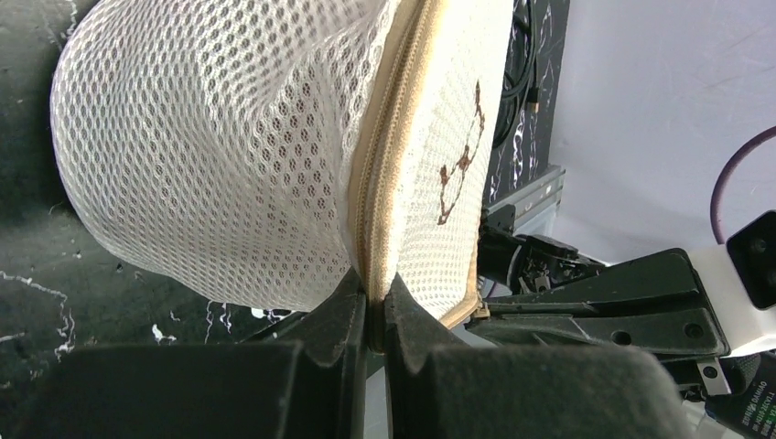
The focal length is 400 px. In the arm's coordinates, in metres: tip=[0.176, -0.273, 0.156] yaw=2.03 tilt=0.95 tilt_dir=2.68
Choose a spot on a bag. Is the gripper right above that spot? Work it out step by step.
Bag: at (273, 123)
Where the gripper would land: (203, 196)
Error right in the image ≈ -0.022 m (as if seen from straight overhead; perspective puts the point's pixel right of the landing spot)
Error up in the image ≈ 0.054 m
Image right, in the arm's axes = (cos(yaw), sin(yaw)) = (cos(2.03), sin(2.03)) = (-0.443, 0.896)
Image up, in the arm's axes = (-sin(yaw), cos(yaw)) = (-0.896, -0.443)
Move = error right * image right + error up * image up = -0.022 * (-0.443, 0.896) + 0.054 * (-0.896, -0.443) = (-0.039, -0.044) m
Goal = tip + move = (0.176, -0.273) + (-0.039, -0.044) = (0.137, -0.317) m
Length of the move = sqrt((-0.039)^2 + (-0.044)^2) = 0.059 m
Lined up (within 0.02 m)? 0.059 >= 0.02, so no
